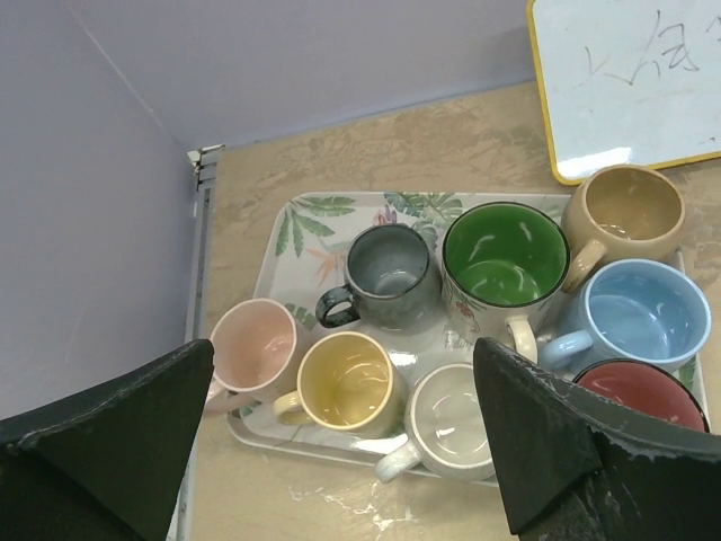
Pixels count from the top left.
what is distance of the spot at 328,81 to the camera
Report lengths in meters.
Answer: 0.593 m
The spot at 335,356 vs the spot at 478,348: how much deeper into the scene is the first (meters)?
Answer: 0.259 m
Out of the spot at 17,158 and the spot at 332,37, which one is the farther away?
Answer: the spot at 332,37
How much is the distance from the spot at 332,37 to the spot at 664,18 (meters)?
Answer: 0.365 m
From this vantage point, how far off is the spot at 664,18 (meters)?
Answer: 0.457 m
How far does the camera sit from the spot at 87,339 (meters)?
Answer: 0.413 m
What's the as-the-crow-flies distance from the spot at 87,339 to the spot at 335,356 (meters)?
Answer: 0.238 m
